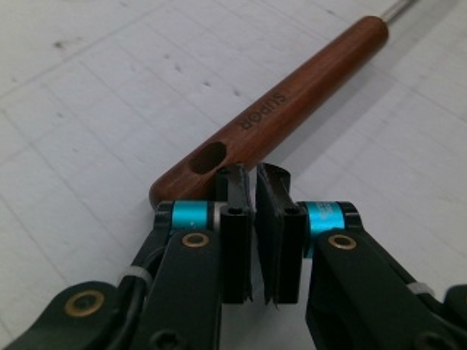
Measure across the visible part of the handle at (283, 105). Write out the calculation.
Actual size ≈ 1.5 cm
Edges: (270, 89), (298, 124)
Apparent size = √((298 − 270)² + (124 − 89)²) = 45 px
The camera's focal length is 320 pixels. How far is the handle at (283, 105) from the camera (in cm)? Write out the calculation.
Distance from the camera = focal length × actual size ÷ apparent size = 320 × 1.5 ÷ 45 = 10.7 cm
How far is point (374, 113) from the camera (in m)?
0.139
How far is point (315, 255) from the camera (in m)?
0.067
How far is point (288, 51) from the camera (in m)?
0.155
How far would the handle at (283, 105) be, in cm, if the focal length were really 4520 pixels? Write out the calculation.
Distance from the camera = focal length × actual size ÷ apparent size = 4520 × 1.5 ÷ 45 = 150.7 cm
